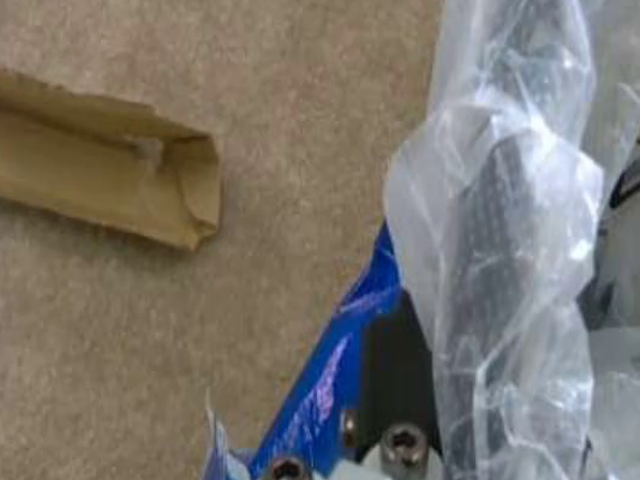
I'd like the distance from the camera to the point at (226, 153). 46.7 cm
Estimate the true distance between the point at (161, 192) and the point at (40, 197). 8.0 cm
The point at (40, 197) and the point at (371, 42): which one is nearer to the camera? the point at (40, 197)
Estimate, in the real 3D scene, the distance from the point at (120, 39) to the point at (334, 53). 17.0 cm
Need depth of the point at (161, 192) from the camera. 44.2 cm
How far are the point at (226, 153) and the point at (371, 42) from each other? 14.6 cm
